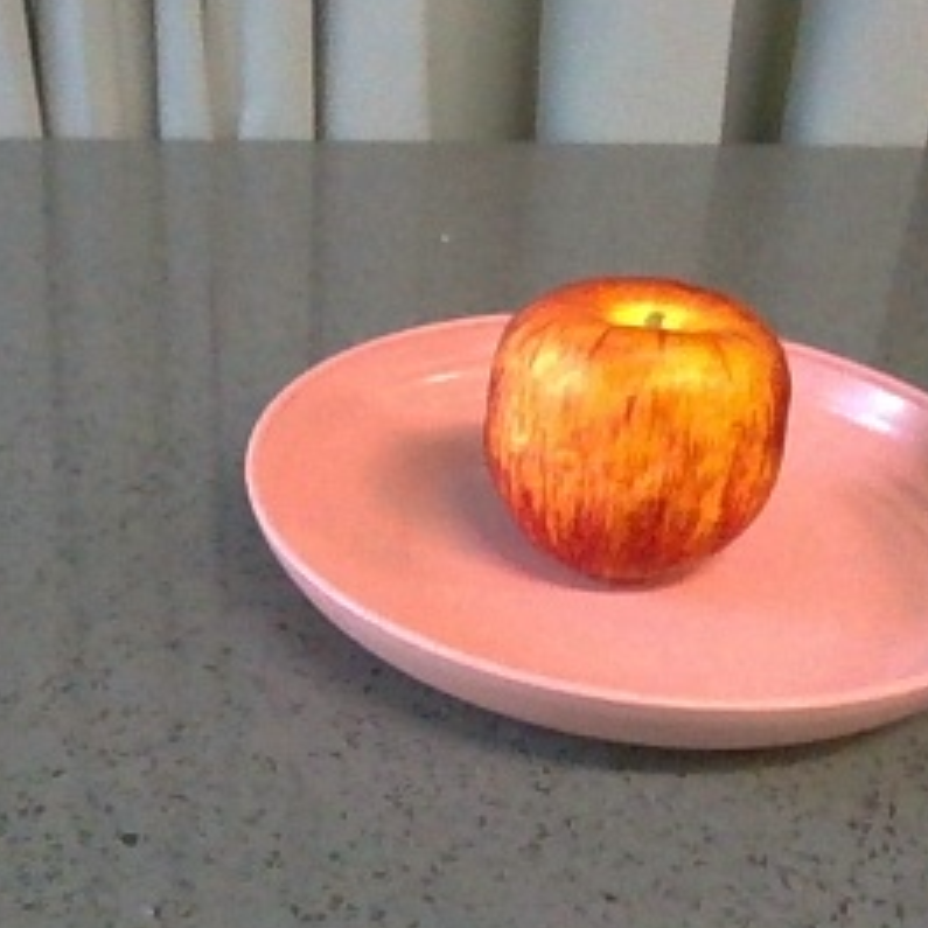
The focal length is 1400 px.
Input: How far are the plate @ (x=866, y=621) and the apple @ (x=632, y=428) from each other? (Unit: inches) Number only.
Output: 3.1
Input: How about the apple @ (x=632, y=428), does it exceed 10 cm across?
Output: no
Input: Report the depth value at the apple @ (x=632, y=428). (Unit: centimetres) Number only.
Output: 30.4
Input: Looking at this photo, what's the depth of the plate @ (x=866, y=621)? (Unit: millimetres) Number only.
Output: 328
